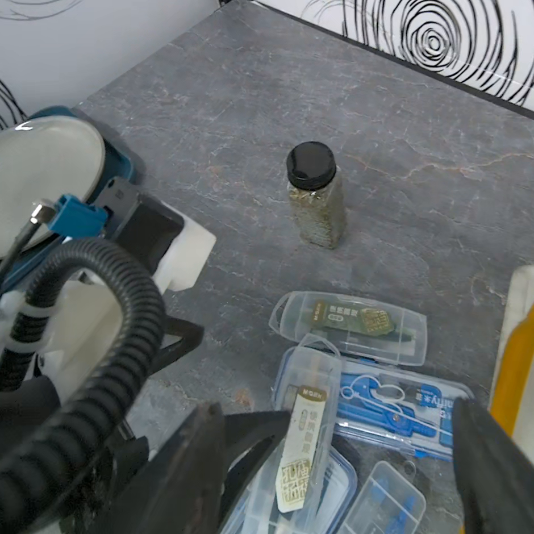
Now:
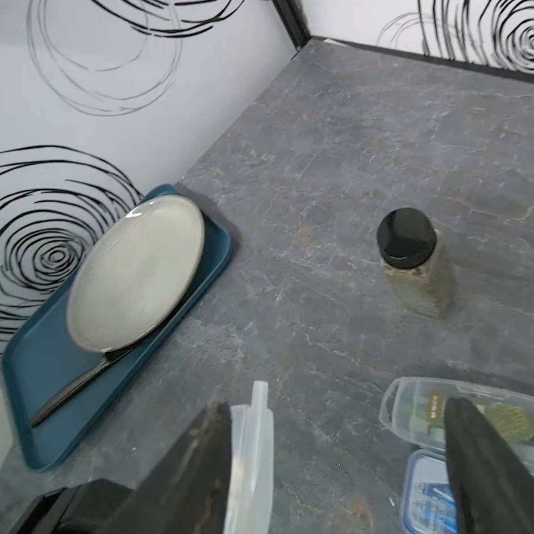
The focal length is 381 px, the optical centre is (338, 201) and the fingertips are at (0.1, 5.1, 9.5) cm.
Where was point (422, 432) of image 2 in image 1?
[305, 333]
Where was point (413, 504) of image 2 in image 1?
[285, 387]
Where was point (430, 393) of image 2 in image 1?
[315, 302]
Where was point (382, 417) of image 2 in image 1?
[271, 324]
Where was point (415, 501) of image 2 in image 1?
[287, 384]
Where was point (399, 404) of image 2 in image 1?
[287, 312]
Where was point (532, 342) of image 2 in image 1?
[399, 269]
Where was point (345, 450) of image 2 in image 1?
[234, 352]
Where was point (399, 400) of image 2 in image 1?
[287, 309]
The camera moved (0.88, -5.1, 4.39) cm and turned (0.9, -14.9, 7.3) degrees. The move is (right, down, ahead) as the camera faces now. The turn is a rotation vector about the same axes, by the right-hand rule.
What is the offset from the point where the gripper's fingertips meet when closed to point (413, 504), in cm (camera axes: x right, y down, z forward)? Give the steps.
Same point in image 1: (285, 387)
Lens distortion: small
Corrected for the turn = (285, 387) rotated by (-0.9, 14.9, -7.3) degrees = (409, 395)
Disparity in y = 395 - 504 = -109 px
Pixels from centre = 395 - 201 = 194 px
Depth = (focal length * move down - pixels from centre * move ahead) / disparity = (381 * (-5.1) - 194 * 4.39) / (-109) = (-1943.1 - 851.66) / (-109) = -2794.76 / (-109) = 25.6 cm
Right of the camera ~ 5.1 cm
Down from the camera ~ 19.0 cm
From the fingertips = (right, down, depth) - fingertips = (5.1, 19.0, 25.6) - (0.1, 5.1, 9.5) = (5.0, 13.9, 16.1) cm
Between the fingers? no
